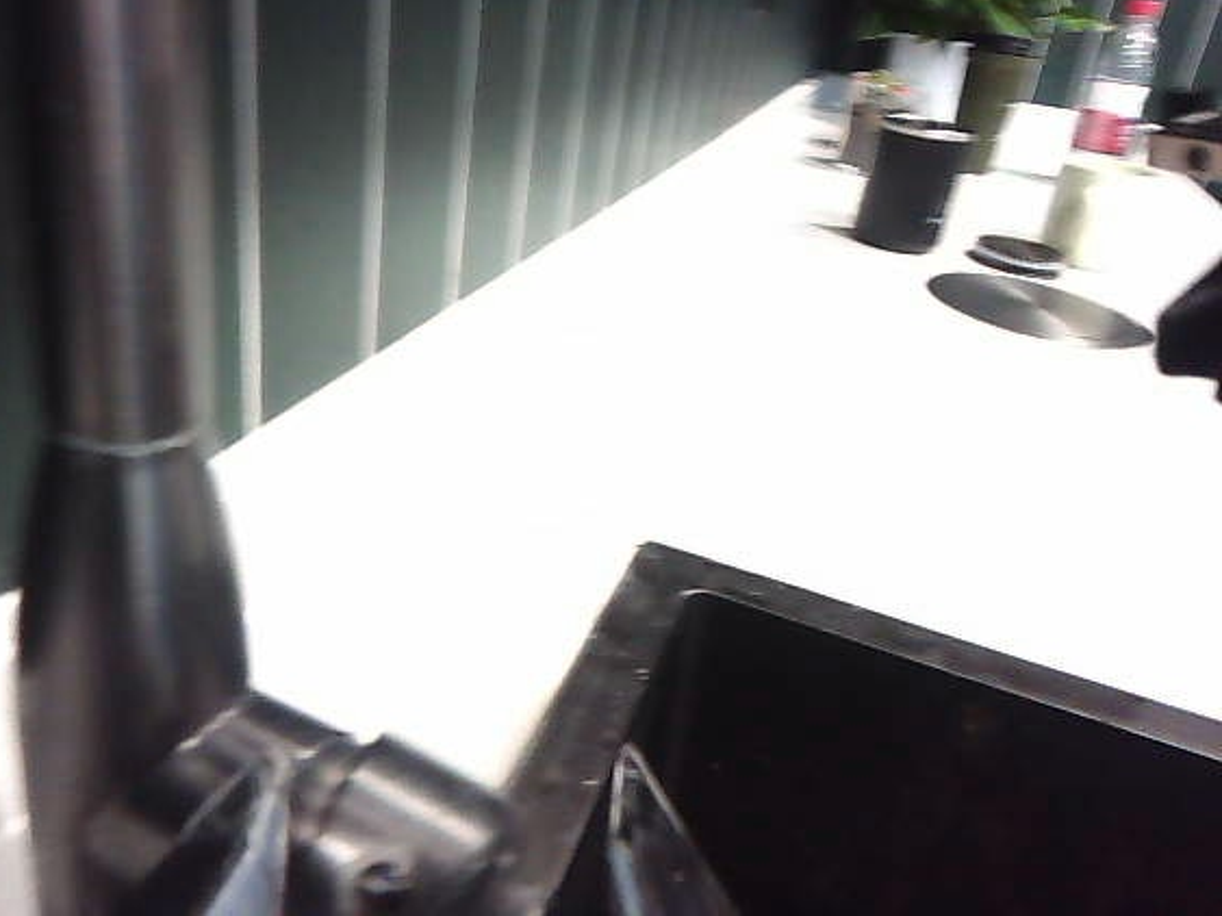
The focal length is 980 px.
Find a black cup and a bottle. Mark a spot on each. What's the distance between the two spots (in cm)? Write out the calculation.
Black cup: at (914, 187), depth ≈ 85.6 cm
Bottle: at (1118, 81), depth ≈ 113.4 cm
Gap in the image plane ≈ 38.2 cm
Depth gap = 113.4 − 85.6 = 27.8 cm
Straight-line distance = √(gap in the image plane² + depth gap²) = √(38.2² + 27.8²) = 47.2 cm
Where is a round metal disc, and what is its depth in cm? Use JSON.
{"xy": [1036, 304], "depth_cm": 79.6}
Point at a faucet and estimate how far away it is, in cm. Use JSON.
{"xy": [129, 526], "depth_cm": 15.5}
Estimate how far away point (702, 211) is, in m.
0.905
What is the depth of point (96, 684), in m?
0.162
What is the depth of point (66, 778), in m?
0.167
